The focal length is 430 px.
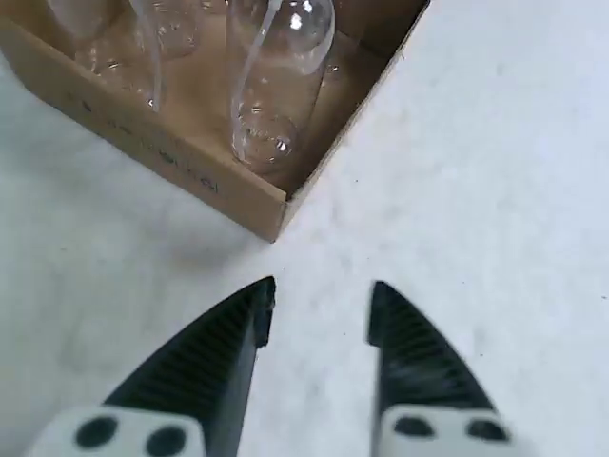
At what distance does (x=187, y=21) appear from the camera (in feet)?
0.83

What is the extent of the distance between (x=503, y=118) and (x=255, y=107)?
0.515ft

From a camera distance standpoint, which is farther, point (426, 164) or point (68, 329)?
point (426, 164)

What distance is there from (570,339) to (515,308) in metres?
0.03

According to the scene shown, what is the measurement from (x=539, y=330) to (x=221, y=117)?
0.20 metres

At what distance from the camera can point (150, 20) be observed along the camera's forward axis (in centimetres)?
24.7

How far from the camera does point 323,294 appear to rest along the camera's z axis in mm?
213

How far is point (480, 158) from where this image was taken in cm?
25.9

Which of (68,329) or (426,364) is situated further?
(68,329)

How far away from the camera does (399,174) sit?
0.25 metres

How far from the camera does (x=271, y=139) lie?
0.770ft

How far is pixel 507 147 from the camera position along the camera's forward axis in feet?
0.87

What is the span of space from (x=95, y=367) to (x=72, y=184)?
87 mm

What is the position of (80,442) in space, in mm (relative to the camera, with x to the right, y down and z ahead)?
(-37, 34, 69)

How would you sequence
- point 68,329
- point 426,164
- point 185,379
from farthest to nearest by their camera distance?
point 426,164 → point 68,329 → point 185,379

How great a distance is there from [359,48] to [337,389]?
19.9cm

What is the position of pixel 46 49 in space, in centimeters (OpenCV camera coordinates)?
(-10.7, -7.1, 17.0)

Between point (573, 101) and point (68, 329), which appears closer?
point (68, 329)

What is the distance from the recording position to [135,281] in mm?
198

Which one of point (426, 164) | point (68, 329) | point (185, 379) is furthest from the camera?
point (426, 164)

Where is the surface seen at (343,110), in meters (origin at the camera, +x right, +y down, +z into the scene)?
(0.017, -0.069, 0.250)

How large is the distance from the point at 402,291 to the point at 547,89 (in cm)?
18.1

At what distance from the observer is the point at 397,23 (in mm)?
240
